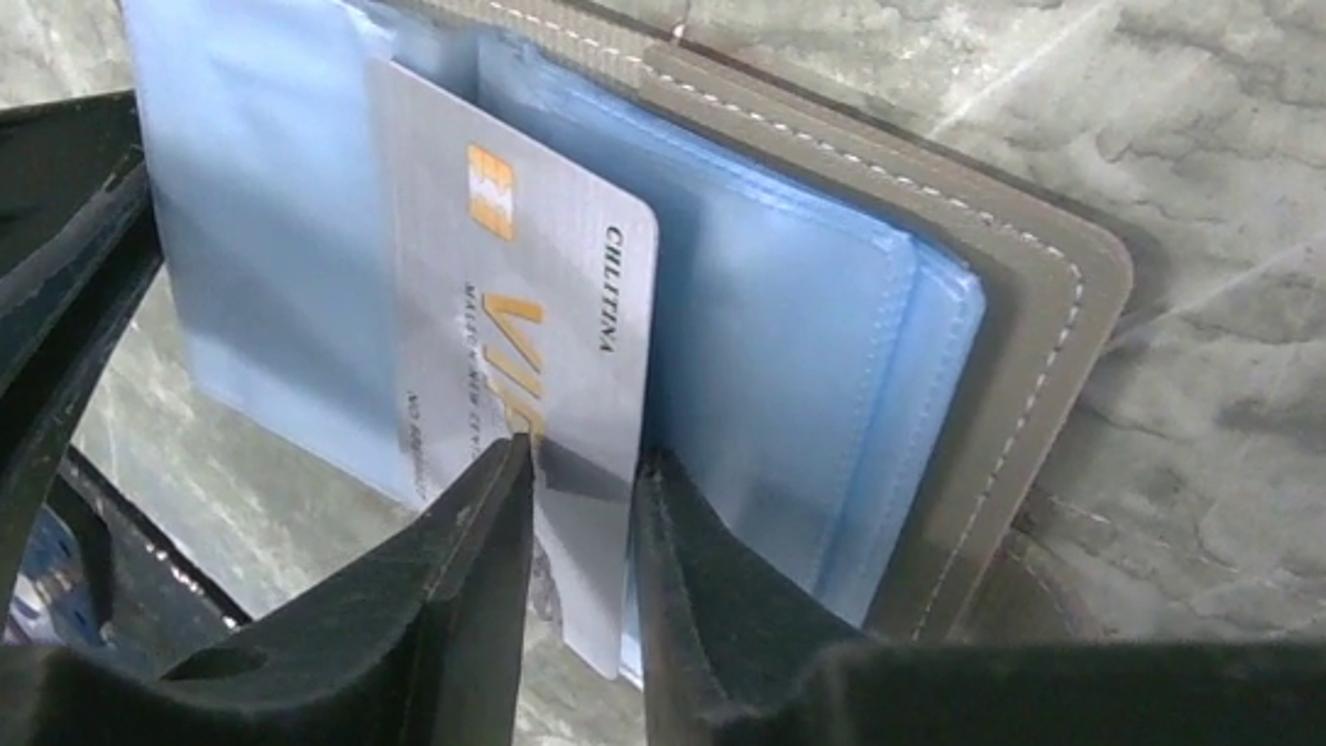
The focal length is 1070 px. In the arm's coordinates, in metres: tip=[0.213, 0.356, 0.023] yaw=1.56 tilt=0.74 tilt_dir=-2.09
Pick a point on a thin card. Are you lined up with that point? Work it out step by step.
Thin card: pixel (527, 258)
Spot straight below the gripper: (580, 460)
Offset right in the picture ≈ -0.007 m
Offset up in the picture ≈ 0.030 m
Picture right, in the arm's axes = (cos(yaw), sin(yaw)) = (cos(1.56), sin(1.56)) = (0.011, 1.000)
Picture up, in the arm's axes = (-sin(yaw), cos(yaw)) = (-1.000, 0.011)
Move = offset right × picture right + offset up × picture up = -0.007 × (0.011, 1.000) + 0.030 × (-1.000, 0.011) = (-0.030, -0.007) m
Target = tip + move = (0.213, 0.356) + (-0.030, -0.007) = (0.183, 0.349) m
Length of the move = √((-0.030)² + (-0.007)²) = 0.031 m
Lined up (within 0.02 m)? 0.031 ≥ 0.02, so no
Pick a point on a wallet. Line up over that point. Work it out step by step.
Wallet: pixel (886, 302)
Spot straight below the gripper: (580, 460)
Offset right in the picture ≈ 0.039 m
Offset up in the picture ≈ 0.035 m
Picture right, in the arm's axes = (cos(yaw), sin(yaw)) = (cos(1.56), sin(1.56)) = (0.011, 1.000)
Picture up, in the arm's axes = (-sin(yaw), cos(yaw)) = (-1.000, 0.011)
Move = offset right × picture right + offset up × picture up = 0.039 × (0.011, 1.000) + 0.035 × (-1.000, 0.011) = (-0.035, 0.039) m
Target = tip + move = (0.213, 0.356) + (-0.035, 0.039) = (0.178, 0.395) m
Length of the move = √((-0.035)² + 0.039²) = 0.052 m
Lined up before moving (within 0.02 m)? 0.052 ≥ 0.02, so no
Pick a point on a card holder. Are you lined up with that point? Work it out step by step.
Card holder: pixel (965, 221)
Spot straight below the gripper: (580, 460)
Offset right in the picture ≈ 0.044 m
Offset up in the picture ≈ 0.044 m
Picture right, in the arm's axes = (cos(yaw), sin(yaw)) = (cos(1.56), sin(1.56)) = (0.011, 1.000)
Picture up, in the arm's axes = (-sin(yaw), cos(yaw)) = (-1.000, 0.011)
Move = offset right × picture right + offset up × picture up = 0.044 × (0.011, 1.000) + 0.044 × (-1.000, 0.011) = (-0.044, 0.044) m
Target = tip + move = (0.213, 0.356) + (-0.044, 0.044) = (0.169, 0.400) m
Length of the move = √((-0.044)² + 0.044²) = 0.062 m
Lined up (within 0.02 m)? 0.062 ≥ 0.02, so no
